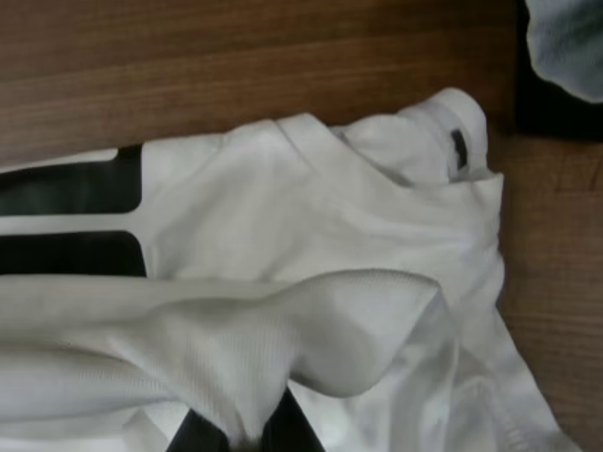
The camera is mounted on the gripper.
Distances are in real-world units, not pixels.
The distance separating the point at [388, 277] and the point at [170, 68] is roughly 5.2 inches.
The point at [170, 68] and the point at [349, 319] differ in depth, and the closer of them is the point at [349, 319].
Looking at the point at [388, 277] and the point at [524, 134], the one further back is the point at [524, 134].
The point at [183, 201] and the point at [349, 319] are 3.0 inches apart.
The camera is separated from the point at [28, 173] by 6.9 inches.
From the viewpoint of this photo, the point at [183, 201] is 6.9 inches away.
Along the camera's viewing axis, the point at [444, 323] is 6.2 inches out.
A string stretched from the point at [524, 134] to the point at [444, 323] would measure 3.2 inches.
